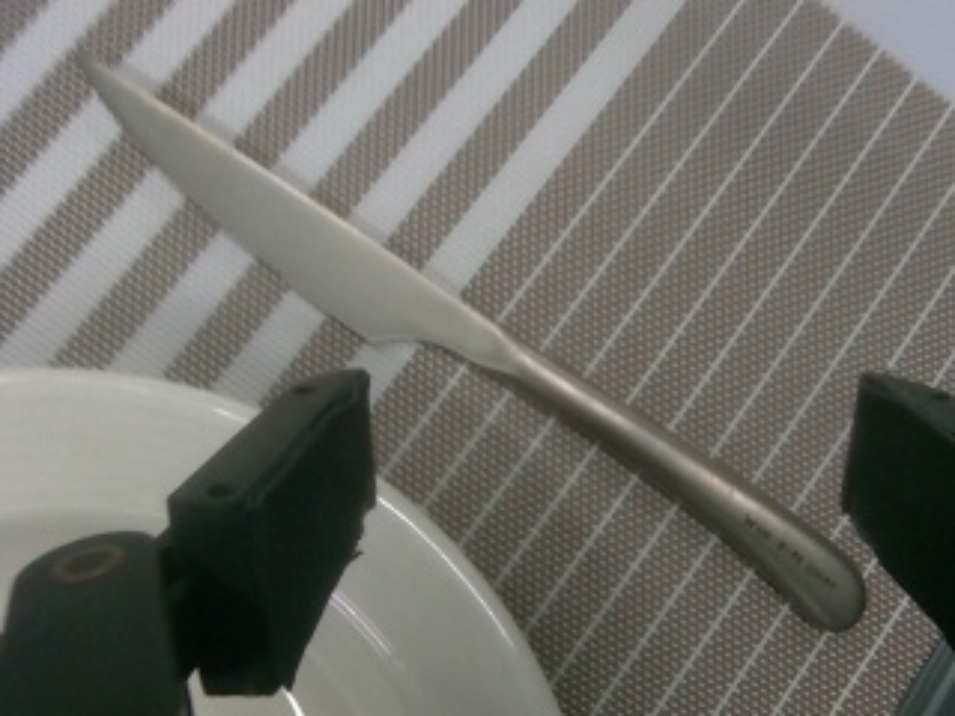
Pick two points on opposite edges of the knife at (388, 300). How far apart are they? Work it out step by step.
True size: about 21.9 cm
Edges: (127, 131), (863, 608)
Apparent size = sqrt((863 - 127)^2 + (608 - 131)^2) = 877 px
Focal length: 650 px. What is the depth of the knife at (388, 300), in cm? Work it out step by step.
Depth = focal length * true size / apparent size = 650 * 21.9 / 877 = 16.2 cm
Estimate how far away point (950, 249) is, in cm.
17.7
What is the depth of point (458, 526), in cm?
16.1
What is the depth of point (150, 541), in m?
0.064
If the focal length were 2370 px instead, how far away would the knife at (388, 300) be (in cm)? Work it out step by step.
Depth = focal length * true size / apparent size = 2370 * 21.9 / 877 = 59.2 cm
